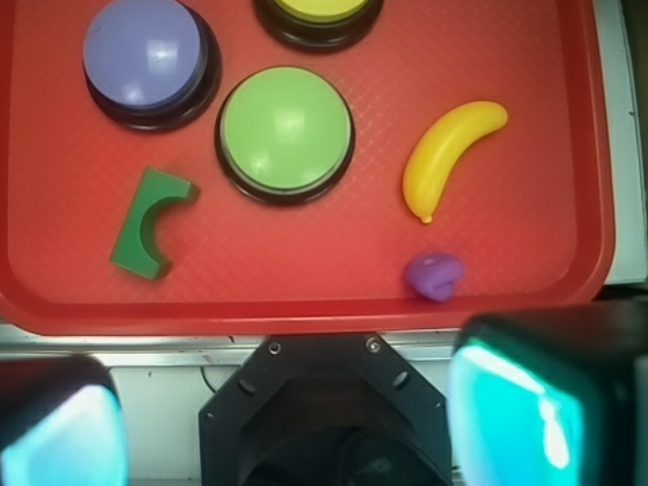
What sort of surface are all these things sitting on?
They are sitting on a red plastic tray with a raised rim.
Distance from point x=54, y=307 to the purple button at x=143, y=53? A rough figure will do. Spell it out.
Sixteen centimetres.
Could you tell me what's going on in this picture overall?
A tray holds three round push buttons with dark bases, along with a toy banana, a green arch-shaped block and a small purple object. Parts of the gripper, including a black mount and two glowing bluish-green fingertips, show along the bottom of the view.
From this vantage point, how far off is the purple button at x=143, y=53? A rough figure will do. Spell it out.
Twenty-four centimetres.
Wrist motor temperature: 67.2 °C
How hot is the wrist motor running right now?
The wrist motor is at 67.2 °C.
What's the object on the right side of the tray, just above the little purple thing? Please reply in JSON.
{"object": "toy banana", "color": "yellow"}
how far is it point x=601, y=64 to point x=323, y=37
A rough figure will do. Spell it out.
Twenty centimetres.
